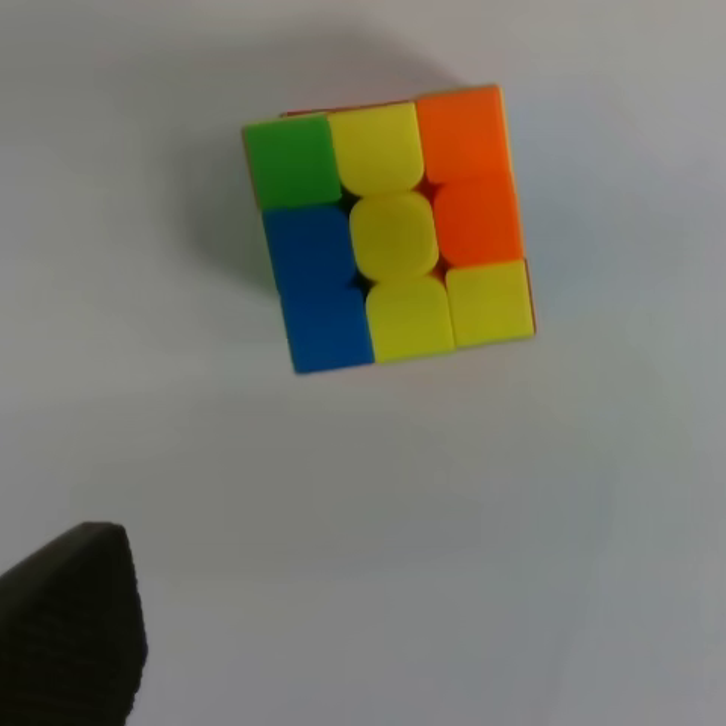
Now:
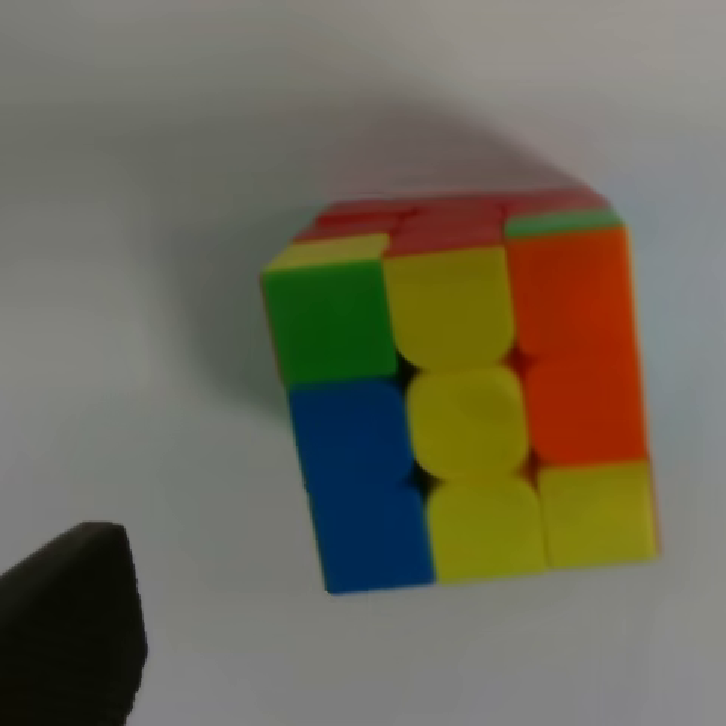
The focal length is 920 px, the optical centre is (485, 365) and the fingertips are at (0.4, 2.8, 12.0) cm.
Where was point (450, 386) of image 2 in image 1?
[380, 207]
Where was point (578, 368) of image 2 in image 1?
[470, 192]
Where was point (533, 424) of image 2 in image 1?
[440, 235]
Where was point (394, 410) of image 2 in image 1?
[341, 228]
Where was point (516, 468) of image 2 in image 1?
[429, 270]
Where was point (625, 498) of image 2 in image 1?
[509, 289]
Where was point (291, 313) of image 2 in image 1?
[264, 156]
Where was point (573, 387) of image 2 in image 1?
[467, 207]
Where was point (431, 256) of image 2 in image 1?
[363, 111]
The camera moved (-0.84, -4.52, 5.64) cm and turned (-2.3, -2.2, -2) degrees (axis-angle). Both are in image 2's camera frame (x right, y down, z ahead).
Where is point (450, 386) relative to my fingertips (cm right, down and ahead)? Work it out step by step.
Match in image 1: (380, 207)
Lens distortion: small
Without the rotation = (380, 207) rotated by (2.3, 2.2, 2) degrees = (421, 166)
Parallax in y = 166 - 386 = -220 px
Pixels from centre = 166 - 365 = -199 px
Depth = (focal length * move down - pixels from centre * move ahead) / parallax = (920 * (-4.52) - (-199) * 5.64) / (-220) = (-4158.4 - (-1122.36)) / (-220) = -3036.04 / (-220) = 13.8 cm
Right of the camera = (x - centre x) * depth / focal length = (450 - 485) * 13.8 / 920 = -0.5 cm
Down from the camera = (y - centre y) * depth / focal length = (386 - 365) * 13.8 / 920 = 0.3 cm
Offset = (right, down, depth) - fingertips = (-0.5, 0.3, 13.8) - (0.4, 2.8, 12.0) = (-0.9, -2.5, 1.8) cm
Between the fingers? no
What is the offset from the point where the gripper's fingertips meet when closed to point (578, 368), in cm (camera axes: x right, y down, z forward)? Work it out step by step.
Match in image 1: (470, 192)
Lens distortion: small
Without the rotation = (470, 192) rotated by (2.3, 2.2, 2) degrees = (512, 154)
Parallax in y = 154 - 368 = -214 px
Pixels from centre = 154 - 365 = -211 px
Depth = (focal length * move down - pixels from centre * move ahead) / parallax = (920 * (-4.52) - (-211) * 5.64) / (-214) = (-4158.4 - (-1190.04)) / (-214) = -2968.36 / (-214) = 13.9 cm
Right of the camera = (x - centre x) * depth / focal length = (578 - 485) * 13.9 / 920 = 1.4 cm
Down from the camera = (y - centre y) * depth / focal length = (368 - 365) * 13.9 / 920 = 0.0 cm
Offset = (right, down, depth) - fingertips = (1.4, 0.0, 13.9) - (0.4, 2.8, 12.0) = (1.0, -2.8, 1.9) cm
Between the fingers? no
